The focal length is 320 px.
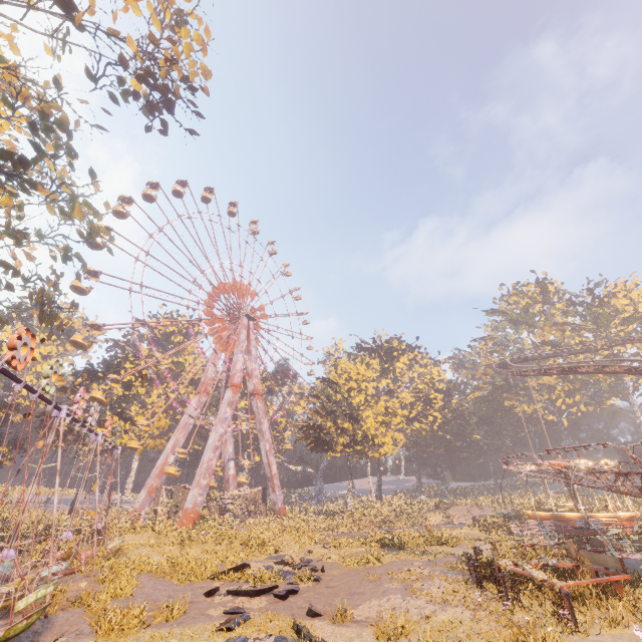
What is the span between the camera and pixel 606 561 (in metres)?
9.87

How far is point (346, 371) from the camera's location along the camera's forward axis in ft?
144

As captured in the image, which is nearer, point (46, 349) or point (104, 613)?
point (104, 613)

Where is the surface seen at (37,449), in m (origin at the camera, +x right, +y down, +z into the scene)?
(-66.60, 30.29, 75.44)

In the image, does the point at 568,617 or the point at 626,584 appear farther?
the point at 626,584

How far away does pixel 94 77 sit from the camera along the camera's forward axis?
14297mm

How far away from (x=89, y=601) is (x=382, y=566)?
38.6 feet

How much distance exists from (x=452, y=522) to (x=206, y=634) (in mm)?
42258

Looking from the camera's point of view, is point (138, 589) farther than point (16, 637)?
Yes

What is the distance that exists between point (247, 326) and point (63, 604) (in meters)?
37.6

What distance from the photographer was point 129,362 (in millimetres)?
41500

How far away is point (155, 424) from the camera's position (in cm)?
4300

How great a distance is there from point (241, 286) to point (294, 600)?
4491cm

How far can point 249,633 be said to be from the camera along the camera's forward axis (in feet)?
26.7

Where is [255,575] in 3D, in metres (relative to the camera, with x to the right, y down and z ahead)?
(-2.79, 10.80, 13.63)

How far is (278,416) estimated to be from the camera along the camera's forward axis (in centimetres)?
7144

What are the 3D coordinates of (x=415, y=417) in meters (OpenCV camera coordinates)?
(16.88, 17.24, 57.16)

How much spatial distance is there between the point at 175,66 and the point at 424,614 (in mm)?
22264

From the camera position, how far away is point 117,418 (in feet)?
127

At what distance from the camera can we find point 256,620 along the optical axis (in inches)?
354

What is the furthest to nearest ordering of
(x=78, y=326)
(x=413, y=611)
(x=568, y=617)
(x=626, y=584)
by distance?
(x=78, y=326), (x=626, y=584), (x=413, y=611), (x=568, y=617)

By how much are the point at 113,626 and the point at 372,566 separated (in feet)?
38.3

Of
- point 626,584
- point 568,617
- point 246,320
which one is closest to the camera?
point 568,617
